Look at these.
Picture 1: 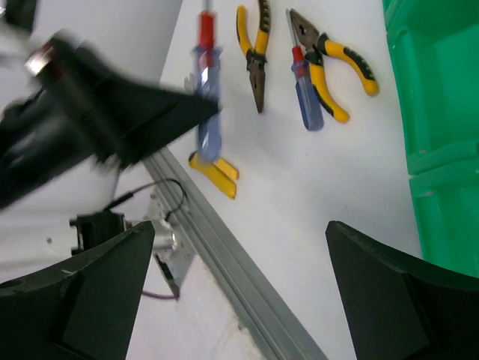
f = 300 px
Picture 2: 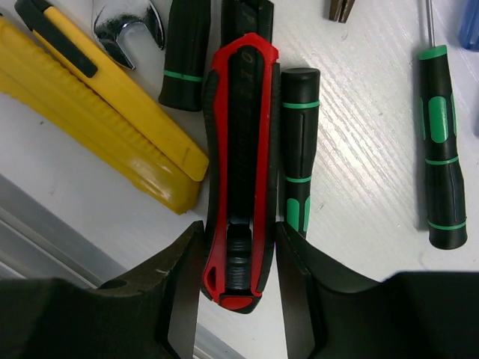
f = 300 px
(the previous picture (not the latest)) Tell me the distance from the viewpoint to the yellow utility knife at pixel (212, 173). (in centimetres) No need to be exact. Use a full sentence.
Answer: The scene depth at the yellow utility knife at pixel (212, 173) is 46 centimeters.
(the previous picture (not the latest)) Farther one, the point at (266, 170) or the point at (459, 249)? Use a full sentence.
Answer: Between the point at (266, 170) and the point at (459, 249), the object deeper in the scene is the point at (266, 170).
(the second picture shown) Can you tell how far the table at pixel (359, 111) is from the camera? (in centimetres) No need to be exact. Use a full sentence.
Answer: The table at pixel (359, 111) lies at roughly 13 centimeters from the camera.
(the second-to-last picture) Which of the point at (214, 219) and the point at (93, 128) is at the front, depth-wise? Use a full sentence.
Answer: Between the point at (93, 128) and the point at (214, 219), the nearer to the camera turns out to be the point at (93, 128).
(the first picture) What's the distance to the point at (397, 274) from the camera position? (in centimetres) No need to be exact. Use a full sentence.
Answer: The camera sees the point at (397, 274) at a depth of 8 centimeters.
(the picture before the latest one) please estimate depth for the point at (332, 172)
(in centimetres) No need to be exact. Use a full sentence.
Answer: The point at (332, 172) lies at roughly 31 centimeters from the camera.
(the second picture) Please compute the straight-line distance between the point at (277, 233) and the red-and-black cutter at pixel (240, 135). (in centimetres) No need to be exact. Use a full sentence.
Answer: The straight-line distance between the point at (277, 233) and the red-and-black cutter at pixel (240, 135) is 5 centimeters.
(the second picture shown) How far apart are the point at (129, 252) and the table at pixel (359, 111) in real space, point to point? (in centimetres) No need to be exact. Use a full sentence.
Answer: The point at (129, 252) and the table at pixel (359, 111) sit about 14 centimeters from each other.
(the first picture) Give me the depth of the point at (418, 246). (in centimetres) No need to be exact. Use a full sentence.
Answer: The camera is separated from the point at (418, 246) by 25 centimeters.
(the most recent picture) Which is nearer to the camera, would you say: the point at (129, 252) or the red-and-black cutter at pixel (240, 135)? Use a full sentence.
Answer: Of the point at (129, 252) and the red-and-black cutter at pixel (240, 135), the camera is closer to the red-and-black cutter at pixel (240, 135).
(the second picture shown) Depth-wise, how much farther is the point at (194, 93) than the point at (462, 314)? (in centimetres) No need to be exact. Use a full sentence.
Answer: The extra depth of the point at (194, 93) over the point at (462, 314) is 9 centimeters.
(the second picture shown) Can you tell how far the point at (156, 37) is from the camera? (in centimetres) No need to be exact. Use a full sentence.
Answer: Along the camera's viewing axis, the point at (156, 37) is 12 centimeters out.
